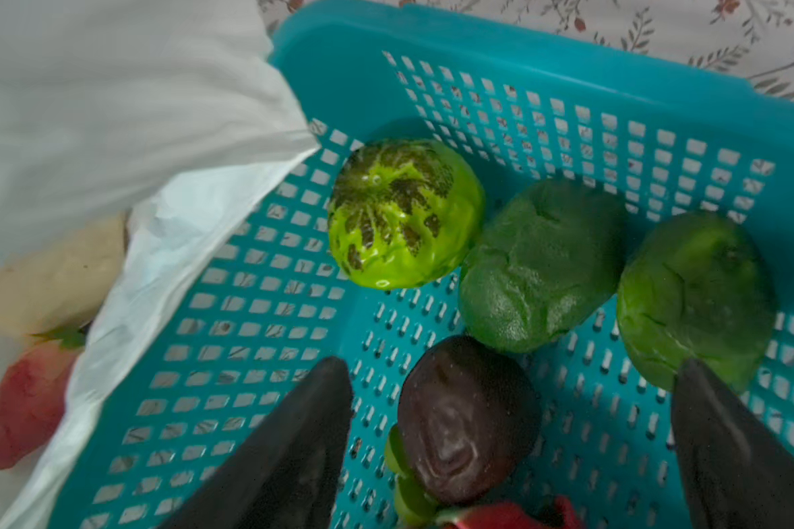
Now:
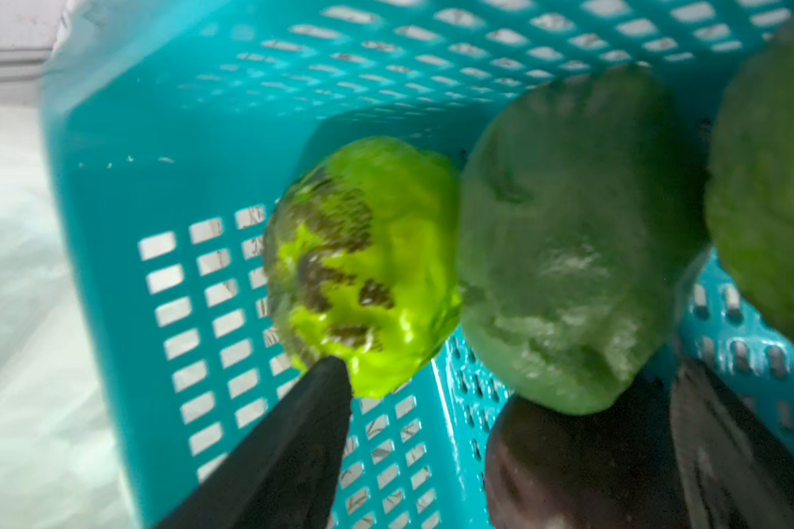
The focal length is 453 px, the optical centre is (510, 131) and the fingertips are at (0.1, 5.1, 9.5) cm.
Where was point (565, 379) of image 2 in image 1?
[525, 315]
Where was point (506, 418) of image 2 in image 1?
[450, 341]
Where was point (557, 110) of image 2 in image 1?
[578, 192]
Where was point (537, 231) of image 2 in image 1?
[556, 236]
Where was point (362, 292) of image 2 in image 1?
[428, 218]
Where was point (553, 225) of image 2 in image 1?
[564, 237]
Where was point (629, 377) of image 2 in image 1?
[551, 332]
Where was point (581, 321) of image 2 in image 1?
[553, 286]
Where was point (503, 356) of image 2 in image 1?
[496, 289]
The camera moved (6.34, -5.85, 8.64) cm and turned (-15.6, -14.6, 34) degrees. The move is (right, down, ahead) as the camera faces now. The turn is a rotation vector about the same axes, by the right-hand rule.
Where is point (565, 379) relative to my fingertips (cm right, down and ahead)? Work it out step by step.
Match in image 1: (525, 315)
Lens distortion: small
Without the rotation = (525, 315) rotated by (15.6, 14.6, -34) degrees = (701, 123)
Shift in y = 123 - 379 = -256 px
Pixels from centre = 123 - 131 = -8 px
Depth = (focal length * move down - pixels from centre * move ahead) / shift = (453 * (-5.85) - (-8) * 8.64) / (-256) = (-2650.05 - (-69.12)) / (-256) = -2580.93 / (-256) = 10.1 cm
Right of the camera: about 1.2 cm
Down from the camera: about 5.2 cm
Offset = (right, down, depth) - fingertips = (1.2, 5.2, 10.1) - (0.1, 5.1, 9.5) = (1.1, 0.1, 0.6) cm
Between the fingers? yes
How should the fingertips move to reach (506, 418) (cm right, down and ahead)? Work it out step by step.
Match in image 1: (450, 341)
Lens distortion: small
Without the rotation = (450, 341) rotated by (15.6, 14.6, -34) degrees = (647, 180)
Shift in y = 180 - 418 = -238 px
Pixels from centre = 180 - 131 = 49 px
Depth = (focal length * move down - pixels from centre * move ahead) / shift = (453 * (-5.85) - 49 * 8.64) / (-238) = (-2650.05 - 423.36) / (-238) = -3073.41 / (-238) = 12.9 cm
Right of the camera: about -0.1 cm
Down from the camera: about 7.6 cm
Offset = (right, down, depth) - fingertips = (-0.1, 7.6, 12.9) - (0.1, 5.1, 9.5) = (-0.2, 2.5, 3.4) cm
Between the fingers? no
